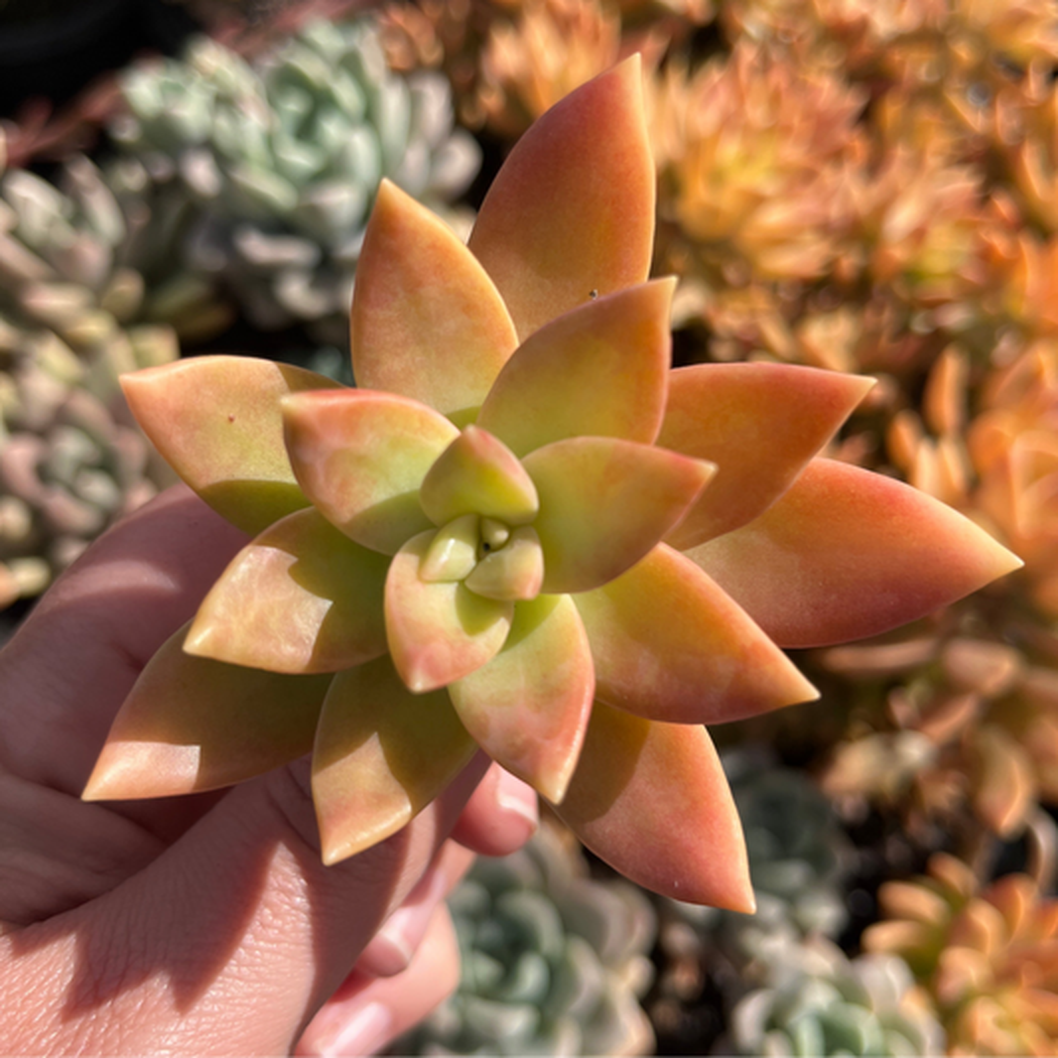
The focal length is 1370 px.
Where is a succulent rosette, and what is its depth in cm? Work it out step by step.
Position in the image: (523, 529)
Opposite edges: (126, 703), (856, 401)
Apparent span = √((856 - 126)² + (703 - 401)²) = 790 px
Physical span ≈ 9.5 cm
Distance from the camera = focal length · physical span / apparent span = 1370 · 9.5 / 790 = 16.5 cm
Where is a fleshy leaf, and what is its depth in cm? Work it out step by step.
Position in the image: (850, 558)
Opposite edges: (703, 566), (1017, 558)
Apparent span = √((1017 - 703)² + (566 - 558)²) = 314 px
Physical span ≈ 3.8 cm
Distance from the camera = focal length · physical span / apparent span = 1370 · 3.8 / 314 = 16.6 cm
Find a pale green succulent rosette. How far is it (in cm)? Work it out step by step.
Position in the image: (290, 159)
Opposite edges: (132, 155), (477, 159)
Apparent span = √((477 - 132)² + (159 - 155)²) = 345 px
Physical span ≈ 8.3 cm
Distance from the camera = focal length · physical span / apparent span = 1370 · 8.3 / 345 = 33.0 cm
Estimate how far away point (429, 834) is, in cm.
20.4
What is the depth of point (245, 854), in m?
0.19
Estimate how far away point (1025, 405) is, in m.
0.27
